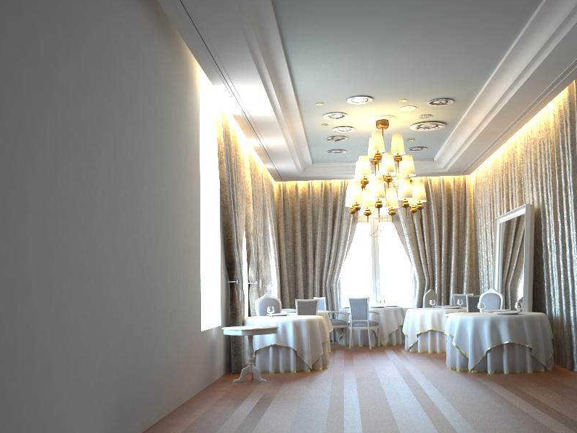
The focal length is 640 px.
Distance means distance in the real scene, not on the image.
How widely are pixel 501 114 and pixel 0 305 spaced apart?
881cm

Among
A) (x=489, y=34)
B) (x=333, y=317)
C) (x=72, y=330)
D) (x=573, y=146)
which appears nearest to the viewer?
(x=72, y=330)

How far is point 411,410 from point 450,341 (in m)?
3.61

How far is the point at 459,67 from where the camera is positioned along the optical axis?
8.98 metres

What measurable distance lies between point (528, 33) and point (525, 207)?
377 centimetres

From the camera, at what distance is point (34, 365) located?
3.98 metres

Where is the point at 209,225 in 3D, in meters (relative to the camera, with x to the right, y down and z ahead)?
(-1.24, 0.14, 10.11)

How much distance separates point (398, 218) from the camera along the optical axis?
16.4 metres

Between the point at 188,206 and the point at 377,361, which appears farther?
the point at 377,361

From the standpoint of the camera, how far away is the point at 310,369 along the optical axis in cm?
1021

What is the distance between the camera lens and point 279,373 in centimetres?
1004

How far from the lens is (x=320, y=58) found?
853cm

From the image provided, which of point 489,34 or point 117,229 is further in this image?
point 489,34

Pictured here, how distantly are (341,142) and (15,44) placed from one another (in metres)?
9.90

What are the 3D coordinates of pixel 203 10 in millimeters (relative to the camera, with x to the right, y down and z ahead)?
(-842, -2044, 6427)

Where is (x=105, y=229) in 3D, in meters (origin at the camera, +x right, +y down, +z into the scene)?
(-1.48, 0.11, 5.24)

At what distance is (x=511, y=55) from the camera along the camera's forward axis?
8.38 m

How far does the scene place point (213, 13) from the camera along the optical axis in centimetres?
650

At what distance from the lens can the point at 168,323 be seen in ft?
22.9

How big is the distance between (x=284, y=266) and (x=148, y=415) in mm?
10143

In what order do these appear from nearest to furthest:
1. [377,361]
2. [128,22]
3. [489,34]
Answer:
[128,22] → [489,34] → [377,361]

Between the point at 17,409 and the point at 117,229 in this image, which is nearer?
the point at 17,409

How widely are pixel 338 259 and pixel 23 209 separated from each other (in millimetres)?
12551
